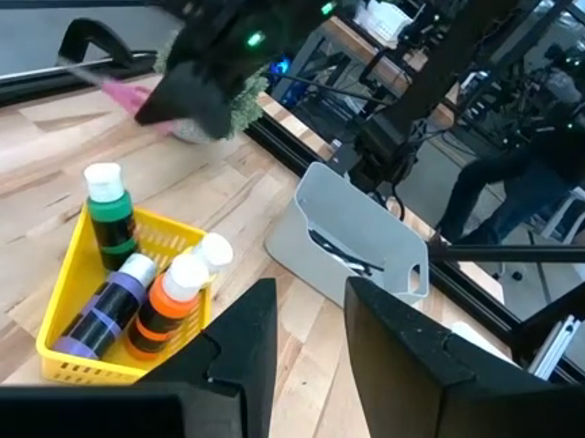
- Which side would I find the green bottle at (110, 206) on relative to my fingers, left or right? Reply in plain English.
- left
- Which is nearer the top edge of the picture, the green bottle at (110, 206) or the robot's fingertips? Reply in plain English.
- The green bottle at (110, 206) is nearer the top of the picture than the robot's fingertips.
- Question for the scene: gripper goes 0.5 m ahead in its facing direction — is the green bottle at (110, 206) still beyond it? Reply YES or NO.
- NO
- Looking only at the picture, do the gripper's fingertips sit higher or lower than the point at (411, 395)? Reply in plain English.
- The gripper's fingertips are higher in the picture.
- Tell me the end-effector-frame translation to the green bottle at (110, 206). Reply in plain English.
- It's 0.141 m left, 0.048 m down and 0.227 m forward.
